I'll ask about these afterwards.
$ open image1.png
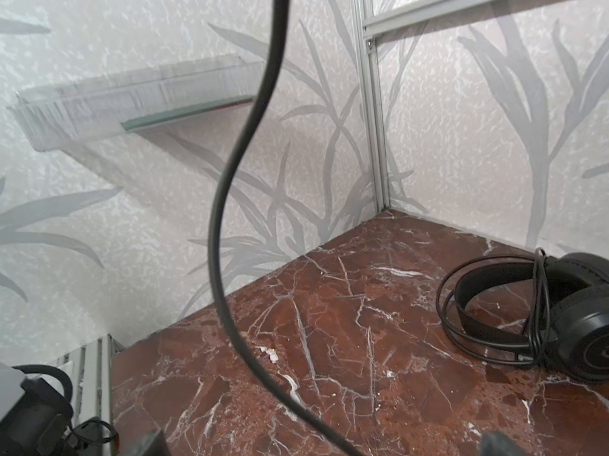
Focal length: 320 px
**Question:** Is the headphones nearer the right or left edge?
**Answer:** right

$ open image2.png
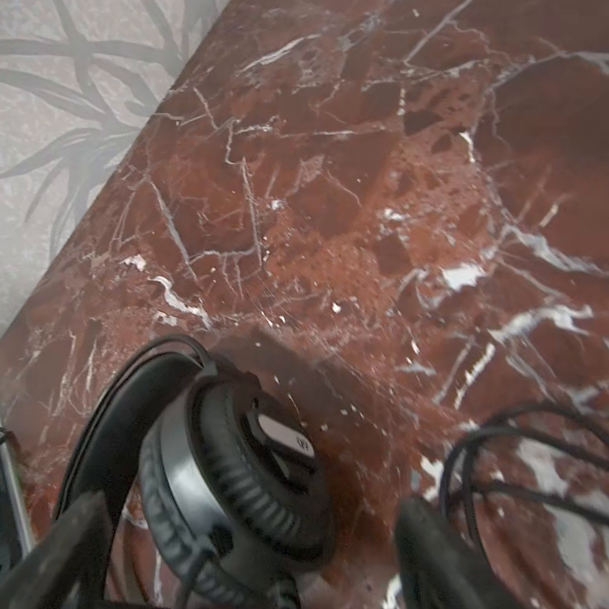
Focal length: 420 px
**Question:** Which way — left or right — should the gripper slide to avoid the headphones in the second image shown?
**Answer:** right

